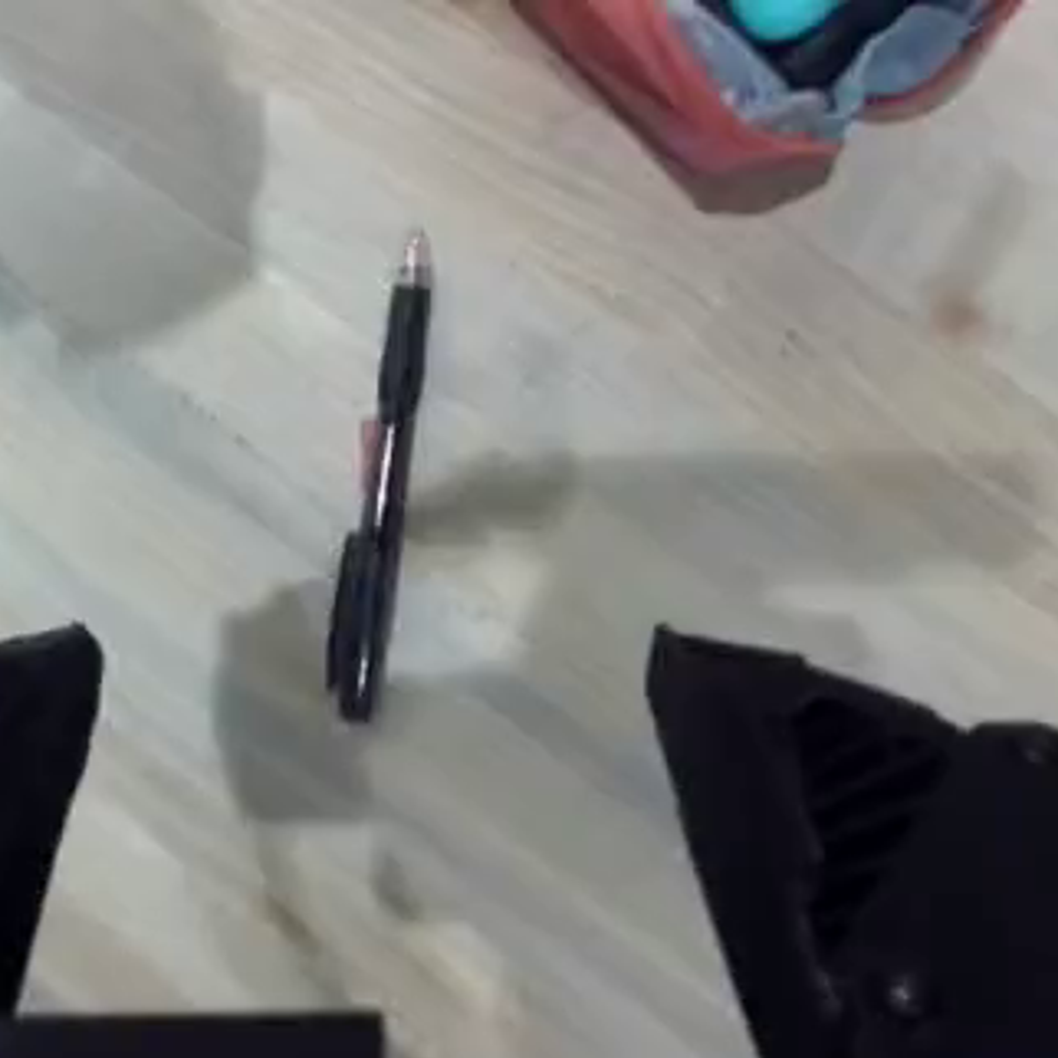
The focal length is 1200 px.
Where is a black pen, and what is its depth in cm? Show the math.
Pixel: (376, 478)
Edge pixels: (346, 721), (421, 230)
Span in the image = √((421 − 346)² + (721 − 230)²) = 497 px
True span ≈ 14.6 cm
Depth = focal length × true span / span in the image = 1200 × 14.6 / 497 = 35.3 cm
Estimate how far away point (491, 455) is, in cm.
35.4
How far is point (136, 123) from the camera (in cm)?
36.3
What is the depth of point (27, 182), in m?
0.369
